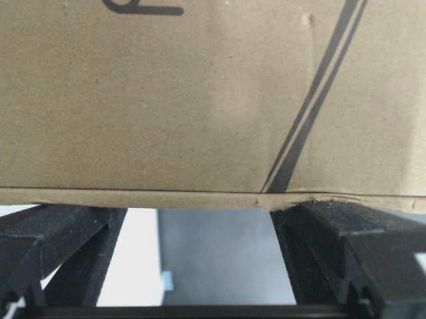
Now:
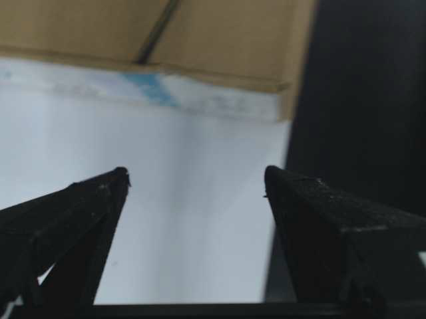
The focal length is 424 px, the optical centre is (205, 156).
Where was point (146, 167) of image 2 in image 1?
out of view
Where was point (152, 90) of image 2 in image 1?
out of view
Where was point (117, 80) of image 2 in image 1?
out of view
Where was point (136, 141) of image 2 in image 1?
out of view
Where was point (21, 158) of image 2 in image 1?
out of view
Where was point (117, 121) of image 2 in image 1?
out of view
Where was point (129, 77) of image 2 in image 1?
out of view
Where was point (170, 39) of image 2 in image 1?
out of view
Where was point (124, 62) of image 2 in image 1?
out of view
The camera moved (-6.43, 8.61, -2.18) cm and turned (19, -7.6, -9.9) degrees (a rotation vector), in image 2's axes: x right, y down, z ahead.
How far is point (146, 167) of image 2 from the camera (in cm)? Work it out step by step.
Same point in image 1: out of view, so can't triangulate
Depth by eye ≈ 27.8 cm
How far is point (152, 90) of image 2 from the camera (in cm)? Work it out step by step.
Same point in image 1: out of view, so can't triangulate
Depth by eye ≈ 23.7 cm
